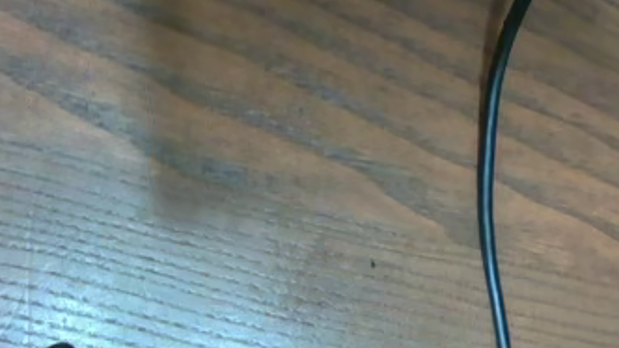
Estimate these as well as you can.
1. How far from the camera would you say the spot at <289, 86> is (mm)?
176 mm
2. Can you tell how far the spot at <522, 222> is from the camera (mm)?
189 mm
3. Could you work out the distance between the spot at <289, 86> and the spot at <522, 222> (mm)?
86 mm
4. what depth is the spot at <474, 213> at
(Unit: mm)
187 mm
